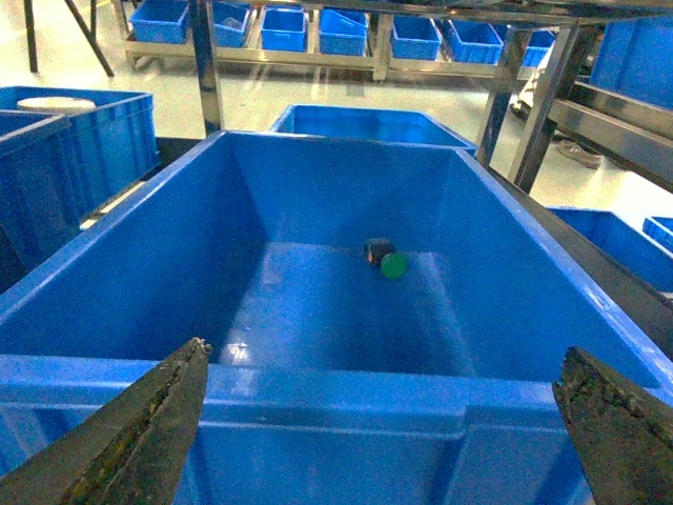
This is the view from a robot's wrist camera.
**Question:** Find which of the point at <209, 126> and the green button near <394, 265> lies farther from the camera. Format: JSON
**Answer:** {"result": "point at <209, 126>"}

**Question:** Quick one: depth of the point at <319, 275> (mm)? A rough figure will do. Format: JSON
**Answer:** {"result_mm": 601}

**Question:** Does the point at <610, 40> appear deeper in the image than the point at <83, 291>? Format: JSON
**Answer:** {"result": true}

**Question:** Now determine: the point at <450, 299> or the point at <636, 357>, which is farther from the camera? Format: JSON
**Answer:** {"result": "point at <450, 299>"}

